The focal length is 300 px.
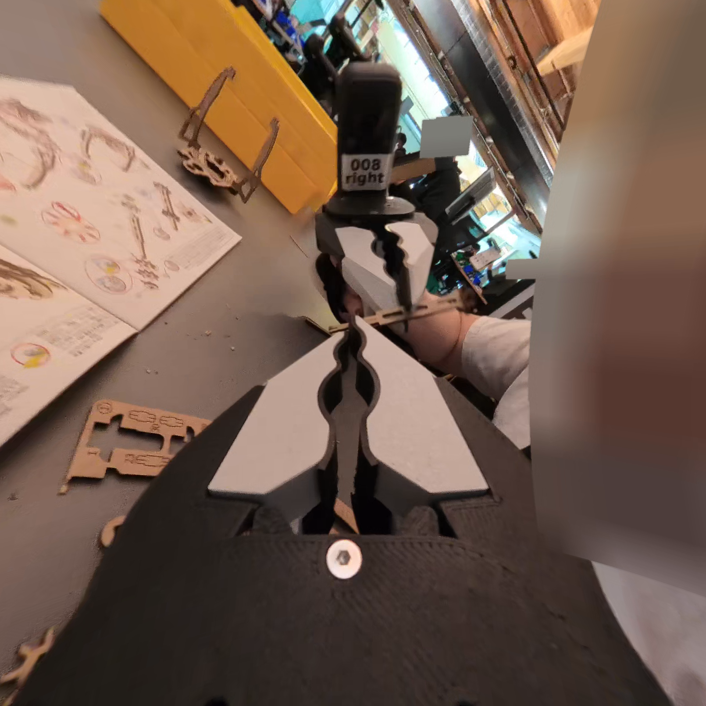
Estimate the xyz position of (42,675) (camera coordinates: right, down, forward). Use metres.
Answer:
(-0.044, 0.046, 0.042)

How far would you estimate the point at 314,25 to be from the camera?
4.301 metres

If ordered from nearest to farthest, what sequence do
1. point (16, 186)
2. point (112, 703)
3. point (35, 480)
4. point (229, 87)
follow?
point (112, 703) < point (35, 480) < point (16, 186) < point (229, 87)

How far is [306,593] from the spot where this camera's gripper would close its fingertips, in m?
0.119

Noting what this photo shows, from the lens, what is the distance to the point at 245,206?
315mm

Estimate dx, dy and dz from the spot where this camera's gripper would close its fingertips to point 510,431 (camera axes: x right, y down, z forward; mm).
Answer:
(186, 107, 197)

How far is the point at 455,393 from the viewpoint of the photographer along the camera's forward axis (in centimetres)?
9.1

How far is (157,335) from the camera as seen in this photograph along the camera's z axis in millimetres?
155

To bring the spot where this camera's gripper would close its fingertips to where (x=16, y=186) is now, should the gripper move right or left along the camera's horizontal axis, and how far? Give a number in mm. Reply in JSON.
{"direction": "left", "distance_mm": 158}

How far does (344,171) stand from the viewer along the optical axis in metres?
0.240

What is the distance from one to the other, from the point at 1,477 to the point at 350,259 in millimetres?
168

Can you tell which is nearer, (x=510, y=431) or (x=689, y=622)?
(x=689, y=622)

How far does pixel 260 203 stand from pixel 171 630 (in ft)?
1.256

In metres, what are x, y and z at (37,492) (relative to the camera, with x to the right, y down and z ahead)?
(-0.099, 0.044, 0.093)

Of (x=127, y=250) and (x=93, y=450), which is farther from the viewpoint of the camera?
(x=127, y=250)

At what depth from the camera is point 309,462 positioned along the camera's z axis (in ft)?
0.232

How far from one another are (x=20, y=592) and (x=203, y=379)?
0.313 feet

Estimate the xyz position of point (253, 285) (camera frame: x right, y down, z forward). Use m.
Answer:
(-0.083, -0.056, 0.246)

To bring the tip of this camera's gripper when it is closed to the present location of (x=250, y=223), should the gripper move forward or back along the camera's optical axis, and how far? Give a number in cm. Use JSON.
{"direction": "forward", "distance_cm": 14.9}

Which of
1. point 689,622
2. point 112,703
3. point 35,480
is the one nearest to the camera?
point 112,703

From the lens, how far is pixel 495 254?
16.145ft

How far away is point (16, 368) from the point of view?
3.67 inches

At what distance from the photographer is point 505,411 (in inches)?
14.70

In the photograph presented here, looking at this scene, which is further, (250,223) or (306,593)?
(250,223)

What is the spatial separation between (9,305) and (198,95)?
370 millimetres

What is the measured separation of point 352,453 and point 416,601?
181 mm

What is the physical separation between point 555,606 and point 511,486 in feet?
0.069
